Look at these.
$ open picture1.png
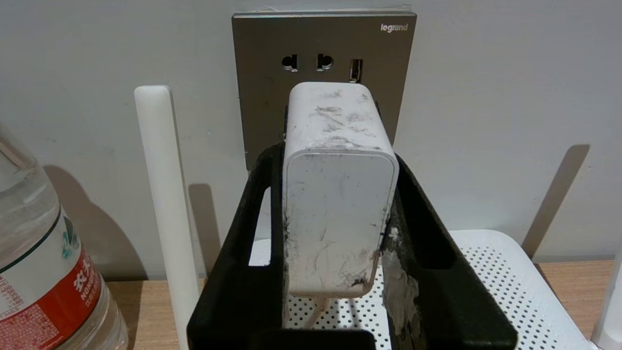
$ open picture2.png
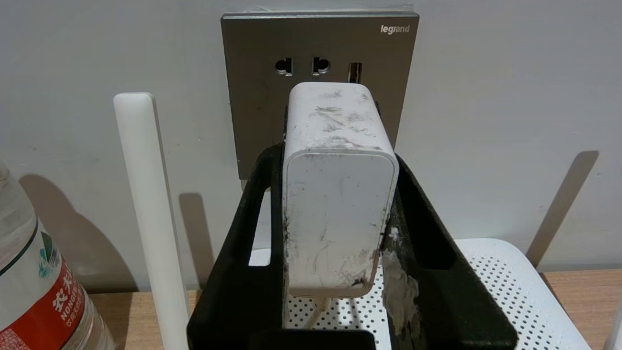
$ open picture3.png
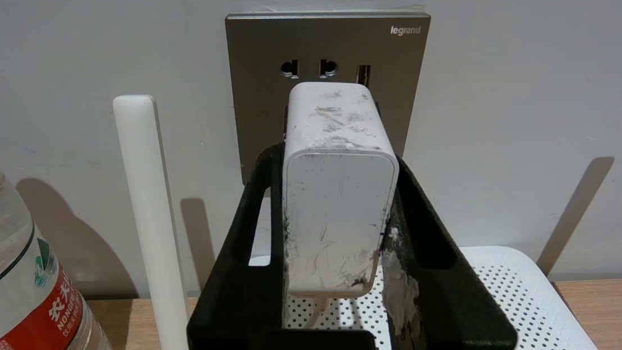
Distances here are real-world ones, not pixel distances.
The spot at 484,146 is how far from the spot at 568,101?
About 4.5 centimeters, straight-line.
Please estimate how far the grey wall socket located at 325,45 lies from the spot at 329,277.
roughly 9.7 centimeters
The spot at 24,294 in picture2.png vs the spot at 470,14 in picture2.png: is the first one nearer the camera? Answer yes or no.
yes
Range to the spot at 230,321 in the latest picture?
That's 6.3 centimeters.
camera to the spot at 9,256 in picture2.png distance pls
I'd say 13.2 centimeters.
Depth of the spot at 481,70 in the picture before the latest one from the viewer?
The depth is 18.4 centimeters.
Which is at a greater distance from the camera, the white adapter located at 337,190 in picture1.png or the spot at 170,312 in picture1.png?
I'd go with the spot at 170,312 in picture1.png.
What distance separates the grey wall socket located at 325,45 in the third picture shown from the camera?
Close to 15.4 centimeters.
